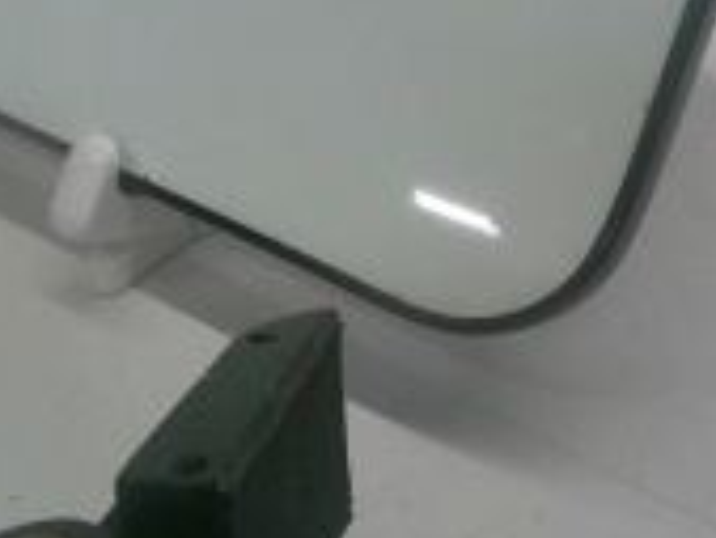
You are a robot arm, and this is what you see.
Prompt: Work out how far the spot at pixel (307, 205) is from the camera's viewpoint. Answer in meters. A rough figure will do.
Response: roughly 0.19 meters

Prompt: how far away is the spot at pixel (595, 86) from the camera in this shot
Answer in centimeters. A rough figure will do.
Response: roughly 16 centimeters

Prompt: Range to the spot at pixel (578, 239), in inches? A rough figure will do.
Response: roughly 6 inches

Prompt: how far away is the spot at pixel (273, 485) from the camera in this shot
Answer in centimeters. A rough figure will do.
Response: roughly 8 centimeters

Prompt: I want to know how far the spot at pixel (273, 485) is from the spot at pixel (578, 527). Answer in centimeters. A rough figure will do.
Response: roughly 10 centimeters

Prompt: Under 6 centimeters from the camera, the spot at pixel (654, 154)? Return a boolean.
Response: false

